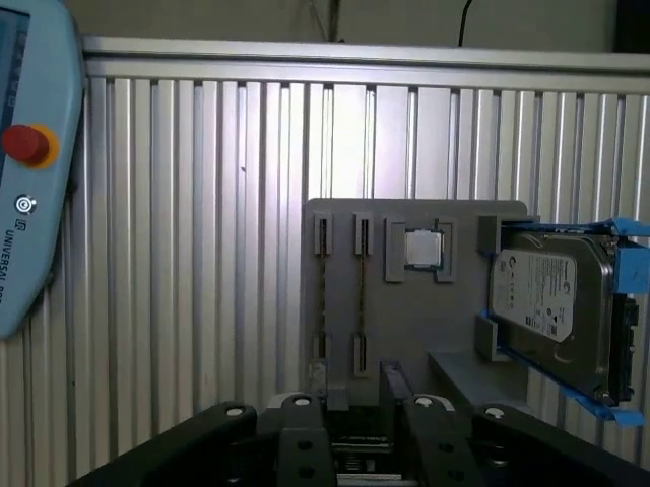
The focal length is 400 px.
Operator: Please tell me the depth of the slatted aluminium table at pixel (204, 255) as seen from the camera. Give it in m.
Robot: 0.373
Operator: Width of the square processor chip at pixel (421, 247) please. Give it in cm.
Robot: 3.3
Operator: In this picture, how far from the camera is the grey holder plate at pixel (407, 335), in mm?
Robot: 374
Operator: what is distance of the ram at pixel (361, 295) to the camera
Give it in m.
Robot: 0.369
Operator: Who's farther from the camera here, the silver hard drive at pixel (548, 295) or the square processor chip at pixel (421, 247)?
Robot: square processor chip
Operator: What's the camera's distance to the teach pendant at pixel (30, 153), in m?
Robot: 0.314
